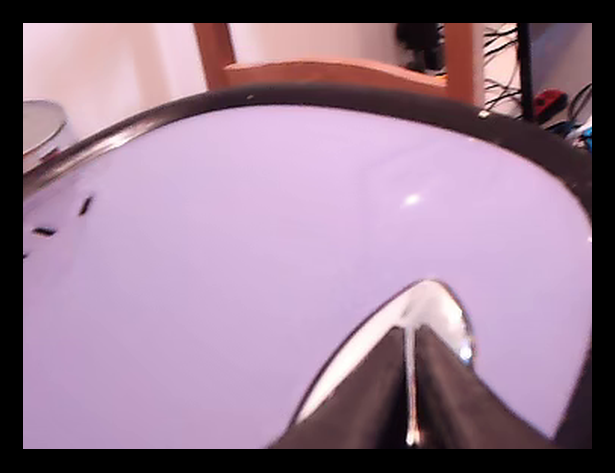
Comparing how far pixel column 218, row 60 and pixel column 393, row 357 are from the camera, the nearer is pixel column 393, row 357.
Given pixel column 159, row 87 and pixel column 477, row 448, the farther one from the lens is pixel column 159, row 87.
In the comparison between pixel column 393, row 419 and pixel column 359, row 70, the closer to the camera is pixel column 393, row 419.
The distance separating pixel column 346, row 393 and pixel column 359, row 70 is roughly 59 cm.
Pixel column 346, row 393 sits 10 cm from the camera.
